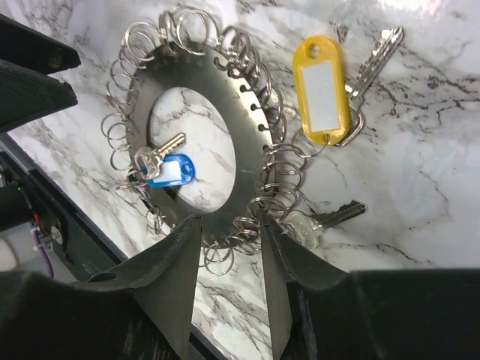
(1) Nudging the yellow tag seen at (324, 109) so it sits further from the image's vertical centre line means moving it which way, right or left?
Solution: right
(2) If the image were flipped left-to-right, on which side of the yellow tag seen at (324, 109) would the blue tag seen at (177, 168) be, left or right?
Solution: right
(3) Calling sorted(objects, key=lambda o: o.y) on pixel coordinates with y pointing down, which is last, the blue tag seen at (177, 168) or the silver key seen at (305, 228)?
Solution: the silver key
(4) Scanning the photo from the right edge inward, does the blue tag seen at (177, 168) show up later than the silver key seen at (305, 228)?
Solution: yes
(5) Is `depth(the yellow tag seen at (324, 109)) - depth(the blue tag seen at (177, 168))` positive or negative?
Solution: negative
